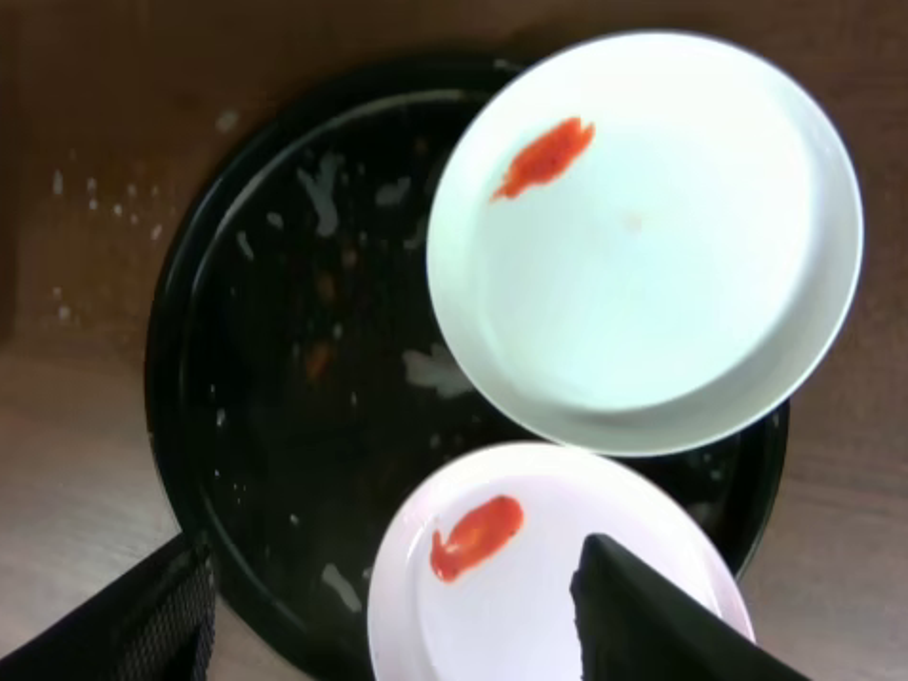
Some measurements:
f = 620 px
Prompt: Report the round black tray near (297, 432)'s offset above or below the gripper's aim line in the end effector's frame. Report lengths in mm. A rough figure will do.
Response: 143 mm down

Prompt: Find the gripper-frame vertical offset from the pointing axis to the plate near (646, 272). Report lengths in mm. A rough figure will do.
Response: 21 mm down

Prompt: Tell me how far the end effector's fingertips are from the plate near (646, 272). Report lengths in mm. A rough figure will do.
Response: 237 mm

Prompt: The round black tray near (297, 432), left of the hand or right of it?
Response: left

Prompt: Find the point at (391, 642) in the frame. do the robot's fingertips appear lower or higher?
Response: higher

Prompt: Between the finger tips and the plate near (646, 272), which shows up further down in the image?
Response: the finger tips

